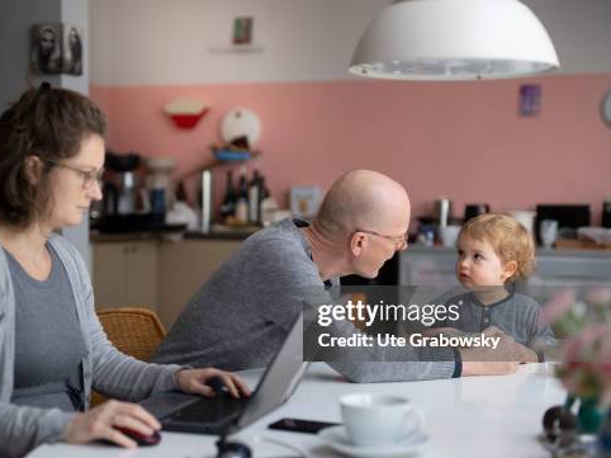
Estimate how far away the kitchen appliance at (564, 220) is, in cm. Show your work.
Endpoints: (534, 224), (590, 224)
Actual size ≈ 32.1 cm
Size in the image = 590 − 534 = 56 px
Focal length ≈ 1020 px
Depth = focal length × actual size / size in the image = 1020 × 32.1 / 56 = 584.7 cm
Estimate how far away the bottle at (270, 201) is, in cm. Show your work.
Endpoints: (265, 177), (262, 225)
Actual size ≈ 30.8 cm
Size in the image = √((265 − 262)² + (225 − 177)²) = 48 px
Depth = focal length × actual size / size in the image = 1020 × 30.8 / 48 = 654.5 cm
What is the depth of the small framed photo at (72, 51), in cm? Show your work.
Endpoints: (73, 26), (73, 75)
Actual size ≈ 19.0 cm
Size in the image = 75 − 26 = 49 px
Depth = focal length × actual size / size in the image = 1020 × 19.0 / 49 = 395.5 cm
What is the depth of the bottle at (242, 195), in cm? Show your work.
Endpoints: (241, 172), (241, 224)
Actual size ≈ 32.9 cm
Size in the image = 224 − 172 = 52 px
Depth = focal length × actual size / size in the image = 1020 × 32.9 / 52 = 645.3 cm
